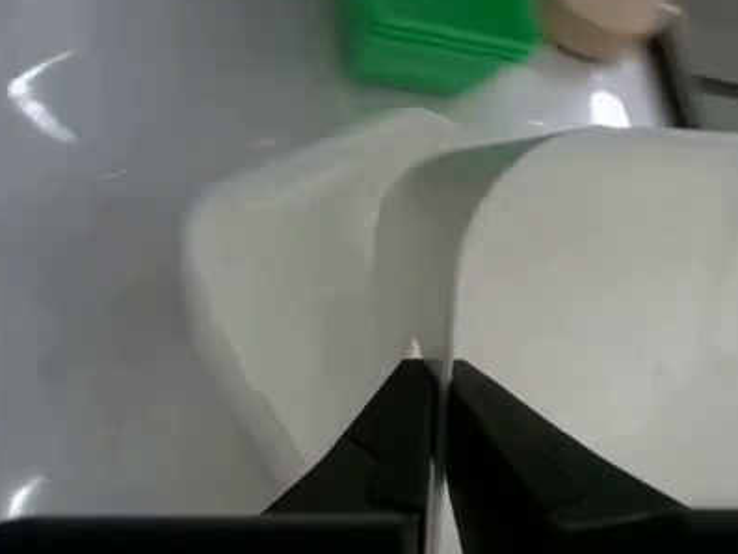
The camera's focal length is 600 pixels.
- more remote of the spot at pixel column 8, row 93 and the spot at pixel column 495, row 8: the spot at pixel column 495, row 8
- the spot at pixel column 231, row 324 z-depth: 31.5 cm
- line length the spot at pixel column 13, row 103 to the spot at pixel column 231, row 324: 15.6 cm
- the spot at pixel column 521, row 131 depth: 44.3 cm
